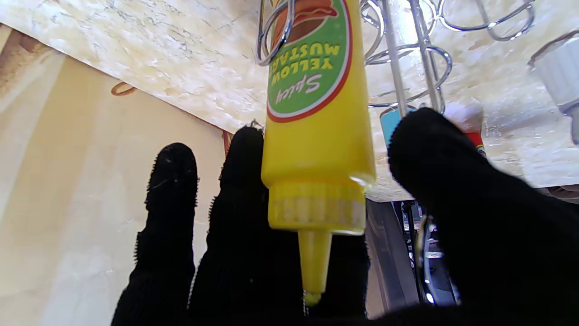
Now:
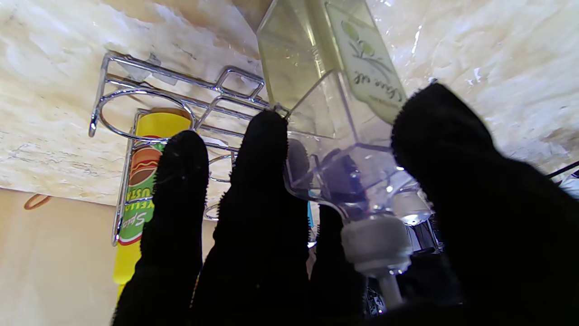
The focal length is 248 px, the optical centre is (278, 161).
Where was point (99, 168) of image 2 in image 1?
[197, 43]
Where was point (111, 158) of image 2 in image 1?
[216, 23]
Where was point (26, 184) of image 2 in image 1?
[114, 63]
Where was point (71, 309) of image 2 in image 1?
hidden
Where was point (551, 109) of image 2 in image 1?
out of view
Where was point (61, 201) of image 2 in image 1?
[145, 95]
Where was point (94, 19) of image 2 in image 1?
out of view
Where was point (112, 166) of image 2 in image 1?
[213, 40]
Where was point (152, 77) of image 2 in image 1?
out of view
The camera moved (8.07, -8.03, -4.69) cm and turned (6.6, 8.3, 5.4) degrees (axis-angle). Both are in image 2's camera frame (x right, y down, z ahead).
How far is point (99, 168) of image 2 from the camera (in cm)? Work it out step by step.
Same point in image 1: (197, 43)
Lens distortion: small
Corrected for the turn = (197, 43) rotated by (-6.6, -8.3, -5.4) degrees = (150, 80)
Disparity in y = 80 − 168 = -88 px
Pixels from centre = 80 − 161 = -81 px
Depth = (focal length × move down − pixels from centre × move ahead) / disparity = (248 × (-8.03) − (-81) × (-4.69)) / (-88) = (-1991.44 − 379.89) / (-88) = -2371.33 / (-88) = 26.9 cm
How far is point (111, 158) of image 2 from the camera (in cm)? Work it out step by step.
Same point in image 1: (216, 23)
Lens distortion: small
Corrected for the turn = (216, 23) rotated by (-6.6, -8.3, -5.4) degrees = (169, 60)
Disparity in y = 60 − 158 = -98 px
Pixels from centre = 60 − 161 = -101 px
Depth = (focal length × move down − pixels from centre × move ahead) / disparity = (248 × (-8.03) − (-101) × (-4.69)) / (-98) = (-1991.44 − 473.69) / (-98) = -2465.13 / (-98) = 25.2 cm
